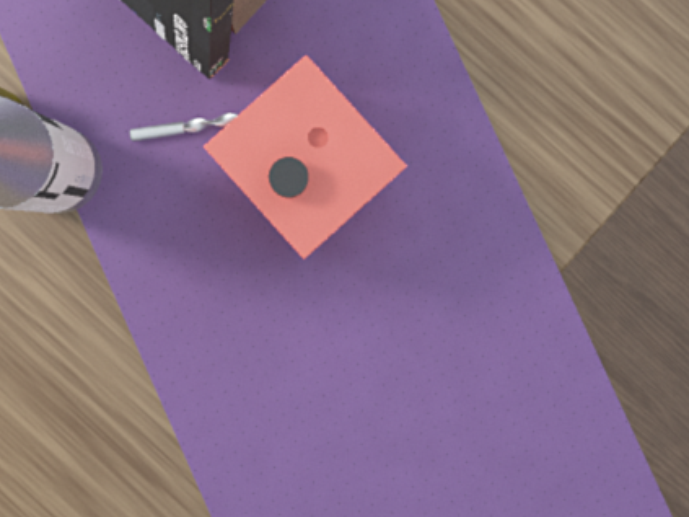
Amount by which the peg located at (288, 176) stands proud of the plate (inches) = 0.4
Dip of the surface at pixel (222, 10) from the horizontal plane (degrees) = 90
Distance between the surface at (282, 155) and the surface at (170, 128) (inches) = 3.6
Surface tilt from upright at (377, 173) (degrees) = 90
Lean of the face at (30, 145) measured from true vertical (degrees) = 25
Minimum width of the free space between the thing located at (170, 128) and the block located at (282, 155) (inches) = 0.2
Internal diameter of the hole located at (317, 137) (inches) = 0.4
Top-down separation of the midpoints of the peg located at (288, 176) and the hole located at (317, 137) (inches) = 0.9
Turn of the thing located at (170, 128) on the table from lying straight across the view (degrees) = 9
